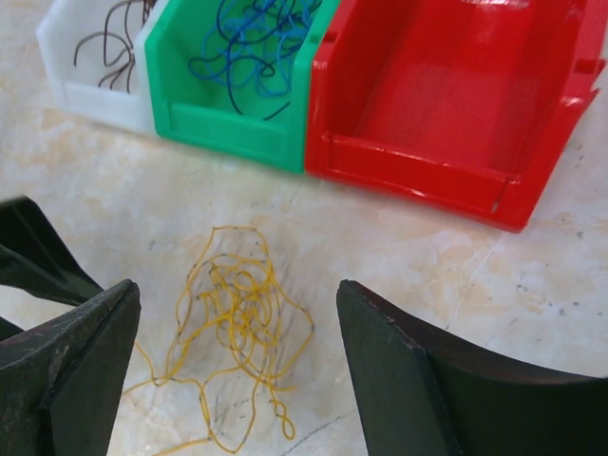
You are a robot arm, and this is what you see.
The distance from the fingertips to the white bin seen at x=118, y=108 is 22.7 centimetres.
